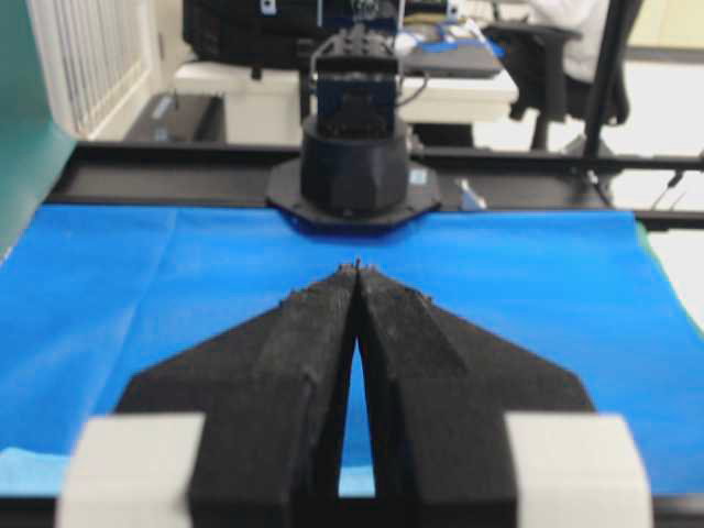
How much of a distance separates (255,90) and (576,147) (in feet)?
2.17

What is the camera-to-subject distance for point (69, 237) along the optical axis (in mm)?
717

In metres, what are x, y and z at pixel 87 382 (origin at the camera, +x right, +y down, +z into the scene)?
(-0.035, 0.017, 0.098)

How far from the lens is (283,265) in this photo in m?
0.68

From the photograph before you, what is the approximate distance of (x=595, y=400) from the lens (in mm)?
105

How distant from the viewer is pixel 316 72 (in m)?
0.68

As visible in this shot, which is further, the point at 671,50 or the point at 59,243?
the point at 671,50

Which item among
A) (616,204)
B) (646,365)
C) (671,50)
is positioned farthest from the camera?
(671,50)

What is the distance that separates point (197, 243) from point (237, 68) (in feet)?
2.49

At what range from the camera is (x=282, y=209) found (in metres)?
0.75

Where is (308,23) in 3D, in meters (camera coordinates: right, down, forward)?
(-0.057, -0.436, 1.291)

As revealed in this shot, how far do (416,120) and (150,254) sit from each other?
0.71 metres

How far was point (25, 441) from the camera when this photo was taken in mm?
90

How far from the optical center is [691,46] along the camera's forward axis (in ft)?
12.73

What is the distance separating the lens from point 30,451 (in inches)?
3.54

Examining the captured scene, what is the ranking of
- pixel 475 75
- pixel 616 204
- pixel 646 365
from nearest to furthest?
pixel 646 365 → pixel 616 204 → pixel 475 75

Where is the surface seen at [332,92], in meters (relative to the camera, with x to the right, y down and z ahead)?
(-0.007, -0.163, 0.686)

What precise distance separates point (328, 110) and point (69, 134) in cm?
36.5

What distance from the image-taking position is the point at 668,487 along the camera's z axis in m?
0.09

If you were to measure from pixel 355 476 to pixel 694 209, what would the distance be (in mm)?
544

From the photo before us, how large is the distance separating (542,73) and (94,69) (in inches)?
45.38

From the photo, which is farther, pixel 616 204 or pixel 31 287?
pixel 616 204

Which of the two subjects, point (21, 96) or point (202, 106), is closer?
point (21, 96)
